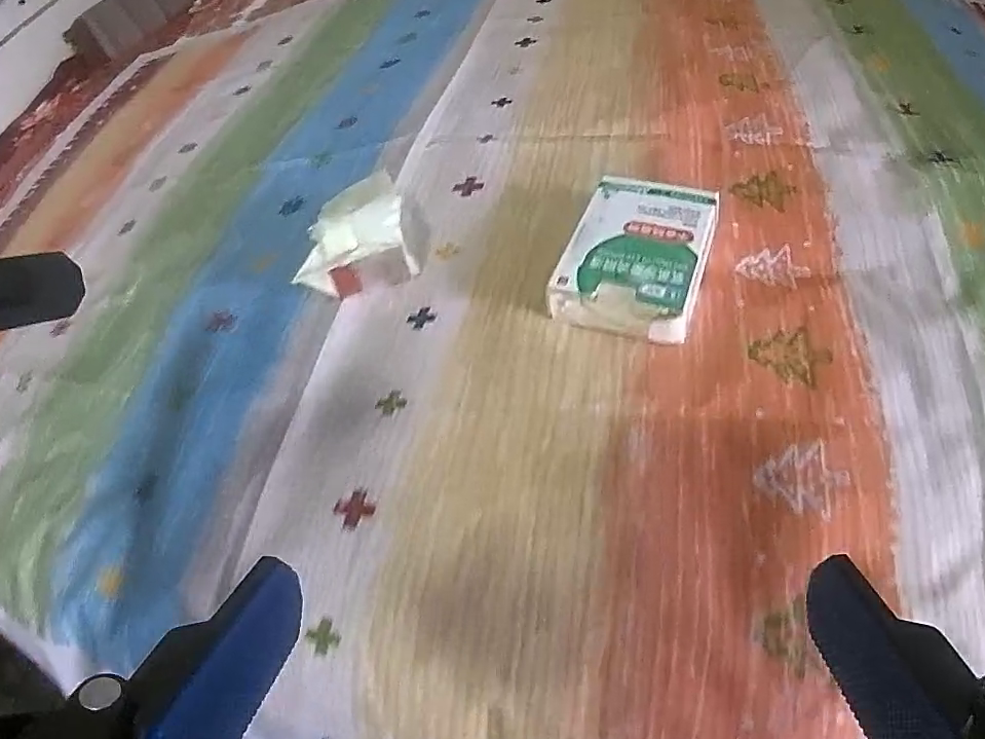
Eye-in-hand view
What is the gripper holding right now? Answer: Nothing
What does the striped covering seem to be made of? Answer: It seems to be made of woven fabric.
Determine the physical width of the small green-and-white cardboard carton near column 637, row 259. Answer in a sentence. Answer: The true width of the small green-and-white cardboard carton near column 637, row 259 is 73mm.
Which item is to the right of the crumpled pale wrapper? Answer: The green-and-white carton is to the right of the crumpled pale wrapper.
